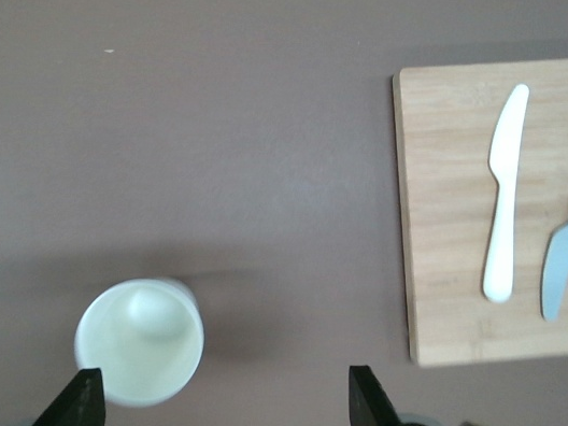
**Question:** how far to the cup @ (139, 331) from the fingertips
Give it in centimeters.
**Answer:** approx 17.5 centimeters

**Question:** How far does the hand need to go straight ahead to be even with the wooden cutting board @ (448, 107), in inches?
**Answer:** Roughly 7.1 inches.

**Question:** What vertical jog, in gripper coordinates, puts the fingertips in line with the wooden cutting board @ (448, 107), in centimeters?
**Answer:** Move the gripper 13.1 centimeters up.

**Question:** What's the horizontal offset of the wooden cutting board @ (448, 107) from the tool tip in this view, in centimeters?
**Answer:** 16.8 centimeters to the right, approximately.

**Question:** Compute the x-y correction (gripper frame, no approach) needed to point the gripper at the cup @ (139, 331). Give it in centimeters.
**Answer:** It's 7.5 centimeters to the left and 4.3 centimeters down in the gripper's frame.

